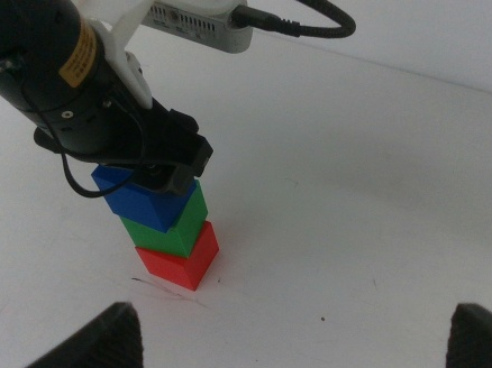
Operator: Looking at the image, does the green block at 174,241 sit to the right of the end effector? Write 1 for yes and 0 for no.
Robot: 0
Operator: how far ahead of the gripper tips is the green block at 174,241 along its axis
(Unit: mm)
Robot: about 280 mm
